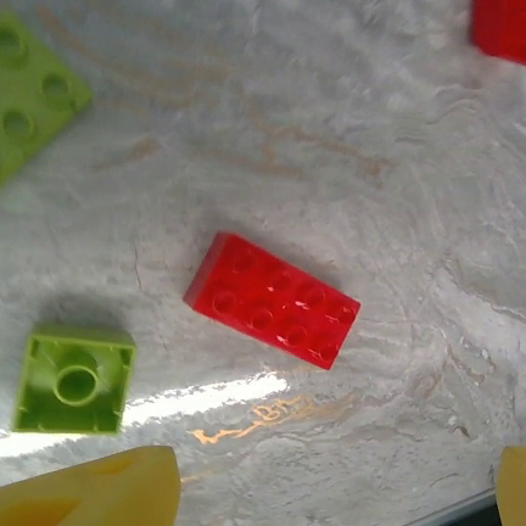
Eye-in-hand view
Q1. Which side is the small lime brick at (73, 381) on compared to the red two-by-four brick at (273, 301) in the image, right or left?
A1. left

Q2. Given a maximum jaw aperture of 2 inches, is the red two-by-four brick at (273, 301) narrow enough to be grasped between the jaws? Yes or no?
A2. yes

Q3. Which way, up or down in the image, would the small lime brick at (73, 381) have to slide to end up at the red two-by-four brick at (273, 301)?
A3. up

